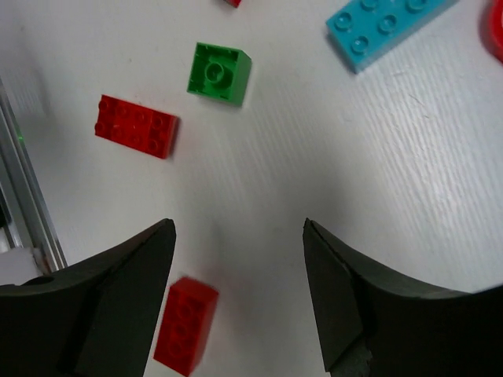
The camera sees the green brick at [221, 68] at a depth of 20 cm.
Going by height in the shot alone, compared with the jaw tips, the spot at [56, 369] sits lower.
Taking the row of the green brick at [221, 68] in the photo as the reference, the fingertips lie below it.
